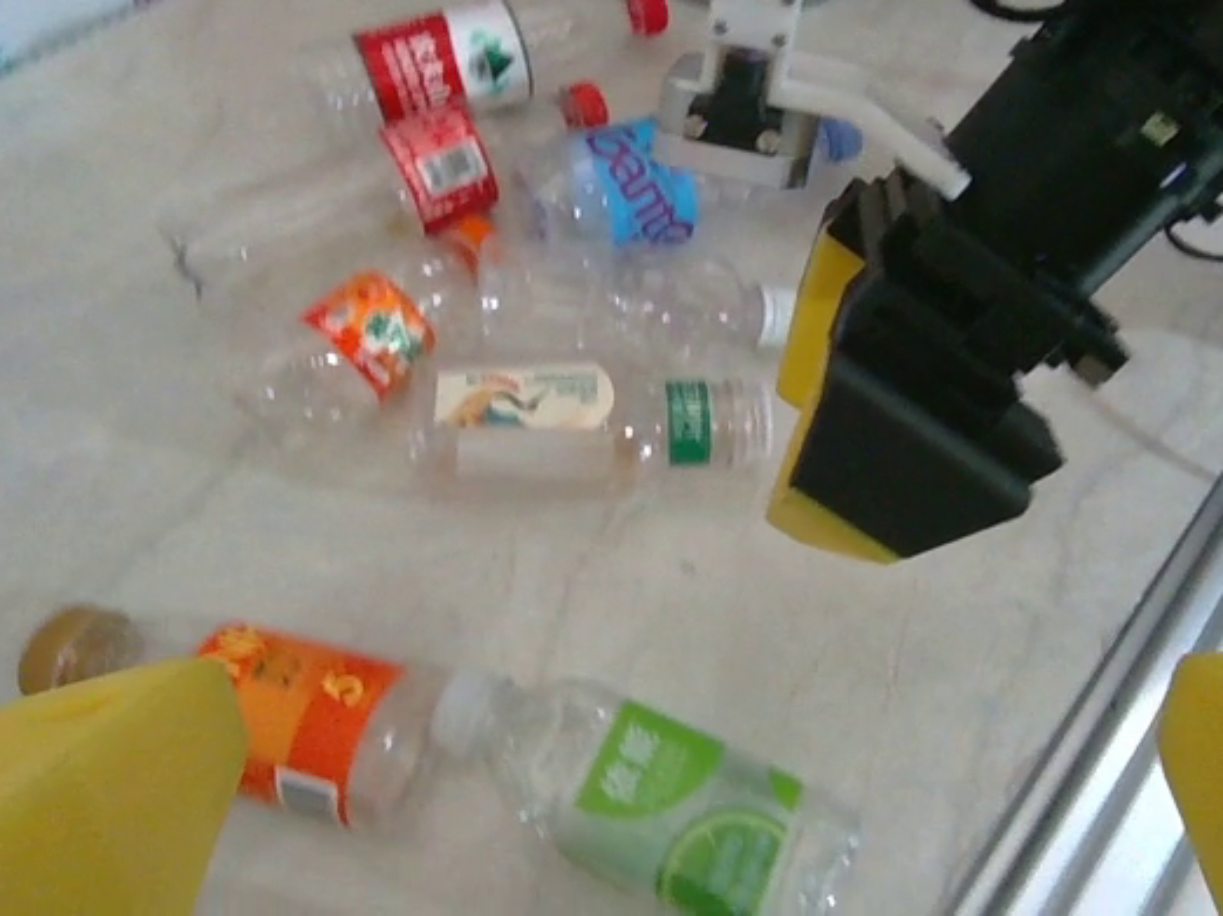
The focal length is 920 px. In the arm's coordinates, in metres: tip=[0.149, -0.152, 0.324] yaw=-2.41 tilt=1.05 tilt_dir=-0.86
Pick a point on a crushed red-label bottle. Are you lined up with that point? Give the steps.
Crushed red-label bottle: at (436, 160)
Where the gripper would land if it went straight down: (660, 896)
Error right in the image ≈ -0.123 m
Error up in the image ≈ 0.332 m
Image right, in the arm's axes = (cos(yaw), sin(yaw)) = (cos(-2.41), sin(-2.41)) = (-0.744, -0.668)
Image up, in the arm's axes = (-sin(yaw), cos(yaw)) = (0.668, -0.744)
Move = error right × image right + error up × image up = -0.123 × (-0.744, -0.668) + 0.332 × (0.668, -0.744) = (0.313, -0.165) m
New position = tip + move = (0.149, -0.152) + (0.313, -0.165) = (0.462, -0.317) m
Distance to move = √(0.313² + (-0.165)²) = 0.354 m
Lined up (within 0.02 m)? 0.354 ≥ 0.02, so no
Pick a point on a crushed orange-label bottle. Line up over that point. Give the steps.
Crushed orange-label bottle: at (376, 326)
Where the gripper would land if it went straight down: (660, 896)
Error right in the image ≈ -0.136 m
Error up in the image ≈ 0.229 m
Image right, in the arm's axes = (cos(yaw), sin(yaw)) = (cos(-2.41), sin(-2.41)) = (-0.744, -0.668)
Image up, in the arm's axes = (-sin(yaw), cos(yaw)) = (0.668, -0.744)
Move = error right × image right + error up × image up = -0.136 × (-0.744, -0.668) + 0.229 × (0.668, -0.744) = (0.254, -0.080) m
New position = tip + move = (0.149, -0.152) + (0.254, -0.080) = (0.403, -0.232) m
Distance to move = √(0.254² + (-0.080)²) = 0.266 m
Lined up before the move (within 0.02 m)? 0.266 ≥ 0.02, so no
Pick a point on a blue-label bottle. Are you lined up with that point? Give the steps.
Blue-label bottle: at (636, 179)
Where the gripper would land if it went straight down: (660, 896)
Error right in the image ≈ -0.018 m
Error up in the image ≈ 0.313 m
Image right, in the arm's axes = (cos(yaw), sin(yaw)) = (cos(-2.41), sin(-2.41)) = (-0.744, -0.668)
Image up, in the arm's axes = (-sin(yaw), cos(yaw)) = (0.668, -0.744)
Move = error right × image right + error up × image up = -0.018 × (-0.744, -0.668) + 0.313 × (0.668, -0.744) = (0.222, -0.221) m
New position = tip + move = (0.149, -0.152) + (0.222, -0.221) = (0.371, -0.373) m
Distance to move = √(0.222² + (-0.221)²) = 0.313 m
Lined up (within 0.02 m)? 0.313 ≥ 0.02, so no
